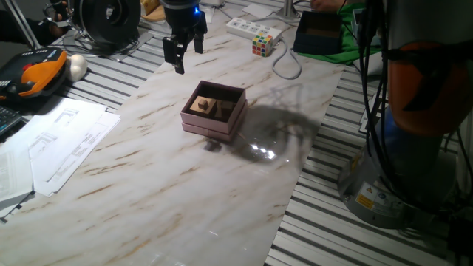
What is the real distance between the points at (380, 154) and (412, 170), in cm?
6.6
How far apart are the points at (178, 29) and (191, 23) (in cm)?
3.2
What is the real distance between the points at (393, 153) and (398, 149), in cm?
1.2
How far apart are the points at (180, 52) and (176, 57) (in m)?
0.022
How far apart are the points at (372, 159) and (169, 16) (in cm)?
51.9
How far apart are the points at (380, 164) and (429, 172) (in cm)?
9.3
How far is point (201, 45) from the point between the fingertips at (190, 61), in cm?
5.0
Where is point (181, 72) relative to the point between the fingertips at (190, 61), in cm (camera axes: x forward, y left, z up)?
-3.7, 1.6, -3.4
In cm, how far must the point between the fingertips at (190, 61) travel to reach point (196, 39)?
5.7
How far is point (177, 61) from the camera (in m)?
0.764
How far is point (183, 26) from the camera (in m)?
0.732
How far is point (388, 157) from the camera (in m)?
0.673
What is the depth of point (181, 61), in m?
0.786
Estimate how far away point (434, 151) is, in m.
0.660
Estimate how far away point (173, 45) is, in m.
0.733
